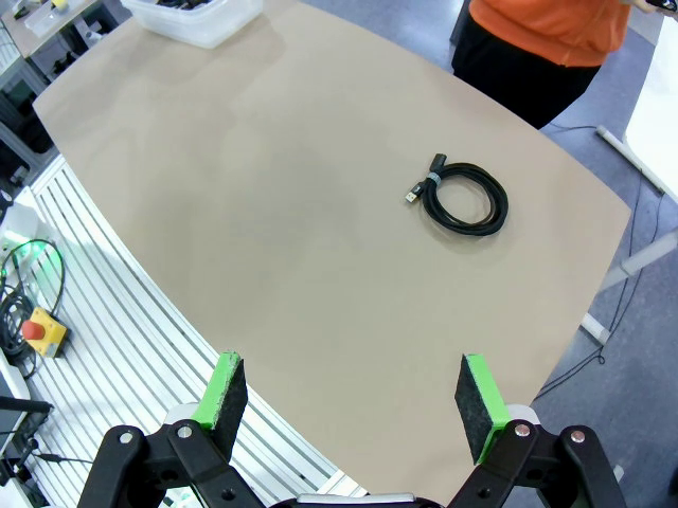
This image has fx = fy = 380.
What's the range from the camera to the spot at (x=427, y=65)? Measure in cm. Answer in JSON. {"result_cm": 63.3}
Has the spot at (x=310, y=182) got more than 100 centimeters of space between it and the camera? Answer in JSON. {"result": false}
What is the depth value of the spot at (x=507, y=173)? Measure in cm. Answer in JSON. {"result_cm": 55.0}
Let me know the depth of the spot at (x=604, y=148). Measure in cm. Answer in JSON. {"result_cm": 157.2}
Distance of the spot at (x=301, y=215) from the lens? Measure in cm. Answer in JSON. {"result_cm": 54.0}
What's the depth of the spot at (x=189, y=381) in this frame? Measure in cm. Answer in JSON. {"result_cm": 61.1}
